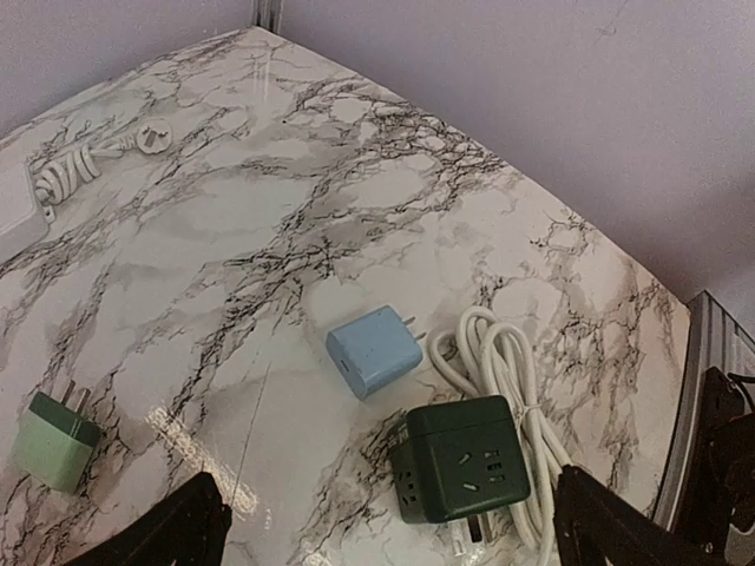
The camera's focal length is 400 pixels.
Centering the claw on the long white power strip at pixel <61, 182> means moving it 26.3 cm to the left and 6.7 cm up.
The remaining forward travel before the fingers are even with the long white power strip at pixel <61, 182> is 19.3 cm.
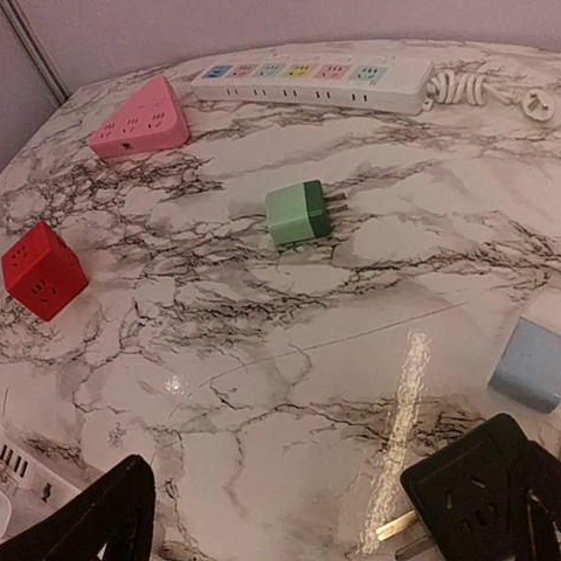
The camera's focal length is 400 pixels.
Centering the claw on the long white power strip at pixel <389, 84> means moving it 6.8 cm to the right and 10.0 cm up.
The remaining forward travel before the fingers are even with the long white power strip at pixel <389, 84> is 35.1 cm.
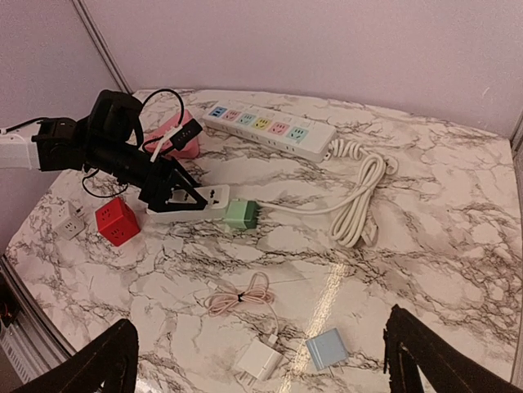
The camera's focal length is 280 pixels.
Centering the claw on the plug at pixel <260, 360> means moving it 0.6 cm to the right and 22.5 cm down.
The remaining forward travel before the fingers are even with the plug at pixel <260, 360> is 12.3 cm.
